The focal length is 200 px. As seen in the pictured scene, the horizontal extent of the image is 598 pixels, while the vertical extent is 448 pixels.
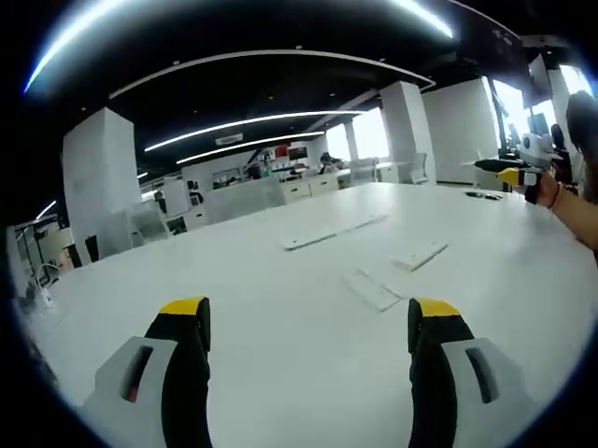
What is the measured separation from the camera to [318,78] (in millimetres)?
3129

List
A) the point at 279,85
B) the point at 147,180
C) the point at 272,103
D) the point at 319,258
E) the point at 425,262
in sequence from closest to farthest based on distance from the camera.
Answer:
the point at 425,262 → the point at 319,258 → the point at 279,85 → the point at 272,103 → the point at 147,180

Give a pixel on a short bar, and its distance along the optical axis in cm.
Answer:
(420, 255), 28.4 cm

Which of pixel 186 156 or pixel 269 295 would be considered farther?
pixel 186 156

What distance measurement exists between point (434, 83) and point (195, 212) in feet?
18.84

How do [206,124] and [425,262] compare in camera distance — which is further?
[206,124]

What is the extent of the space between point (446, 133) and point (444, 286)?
5.45 metres

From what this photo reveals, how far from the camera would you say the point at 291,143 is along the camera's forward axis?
547.6 cm

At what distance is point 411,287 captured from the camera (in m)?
0.22

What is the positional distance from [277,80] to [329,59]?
1031 mm

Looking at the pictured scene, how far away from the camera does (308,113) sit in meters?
4.78

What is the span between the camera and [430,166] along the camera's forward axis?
385.6 centimetres

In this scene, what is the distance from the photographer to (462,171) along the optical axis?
3.69 meters

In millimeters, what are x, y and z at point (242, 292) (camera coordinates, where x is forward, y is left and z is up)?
(295, 104, -120)

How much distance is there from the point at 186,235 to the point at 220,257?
0.47 m

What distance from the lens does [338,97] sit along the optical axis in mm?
4246

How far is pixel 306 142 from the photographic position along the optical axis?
5.52m

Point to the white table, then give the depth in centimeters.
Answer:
(280,355), 16.3 centimeters

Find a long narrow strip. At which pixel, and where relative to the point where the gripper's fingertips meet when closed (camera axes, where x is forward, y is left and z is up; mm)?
(332, 231), offset (376, -68, 20)

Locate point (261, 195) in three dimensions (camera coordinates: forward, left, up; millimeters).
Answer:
(1071, 249, 129)

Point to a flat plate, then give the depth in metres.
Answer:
(372,289), 0.241 metres
